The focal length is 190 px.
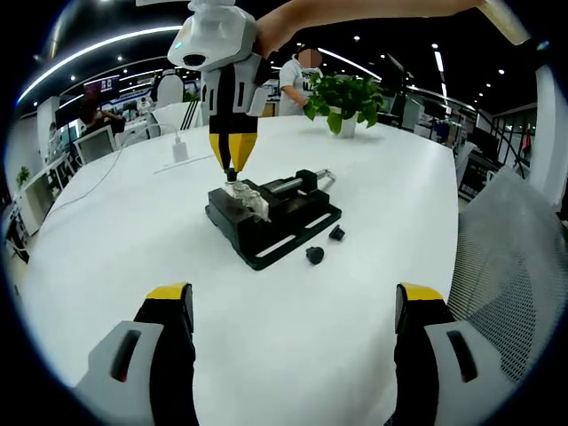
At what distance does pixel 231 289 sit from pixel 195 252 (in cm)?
6.7

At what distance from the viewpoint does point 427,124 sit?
346.7 cm

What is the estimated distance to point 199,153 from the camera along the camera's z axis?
0.489 meters

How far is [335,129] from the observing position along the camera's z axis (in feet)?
2.267

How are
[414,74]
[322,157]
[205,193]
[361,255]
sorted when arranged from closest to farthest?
[361,255] < [205,193] < [322,157] < [414,74]

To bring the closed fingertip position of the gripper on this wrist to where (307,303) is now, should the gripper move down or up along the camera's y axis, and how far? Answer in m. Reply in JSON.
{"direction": "down", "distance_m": 0.026}

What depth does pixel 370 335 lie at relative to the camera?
120mm

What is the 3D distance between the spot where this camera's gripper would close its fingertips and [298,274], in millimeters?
62

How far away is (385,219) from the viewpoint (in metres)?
0.262

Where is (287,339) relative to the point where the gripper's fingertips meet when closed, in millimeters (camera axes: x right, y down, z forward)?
(-6, 45, 5)

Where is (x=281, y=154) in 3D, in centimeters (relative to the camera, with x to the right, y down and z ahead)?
(-2.3, -13.8, 48.6)

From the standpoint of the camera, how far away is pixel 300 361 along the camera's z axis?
10.4 cm

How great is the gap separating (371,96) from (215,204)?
73.1 centimetres

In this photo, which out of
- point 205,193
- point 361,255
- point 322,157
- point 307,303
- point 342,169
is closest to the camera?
point 307,303

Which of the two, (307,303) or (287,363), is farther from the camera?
(307,303)

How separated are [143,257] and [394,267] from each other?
0.974ft

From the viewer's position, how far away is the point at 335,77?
0.628m

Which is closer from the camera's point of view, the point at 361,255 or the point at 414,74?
the point at 361,255

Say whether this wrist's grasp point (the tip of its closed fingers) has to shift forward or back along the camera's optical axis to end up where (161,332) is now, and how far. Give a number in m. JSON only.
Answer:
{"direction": "back", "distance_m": 0.067}

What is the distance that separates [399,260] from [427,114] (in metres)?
5.177

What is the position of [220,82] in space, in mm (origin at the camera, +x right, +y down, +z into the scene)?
(-78, -138, 166)

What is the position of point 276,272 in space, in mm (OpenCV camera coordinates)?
(-14, 65, 177)

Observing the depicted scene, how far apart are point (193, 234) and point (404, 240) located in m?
0.280

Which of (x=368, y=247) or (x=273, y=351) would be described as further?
(x=368, y=247)

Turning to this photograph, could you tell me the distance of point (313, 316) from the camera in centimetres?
13.9

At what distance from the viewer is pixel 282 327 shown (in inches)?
5.10

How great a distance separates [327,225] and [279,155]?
0.297 metres
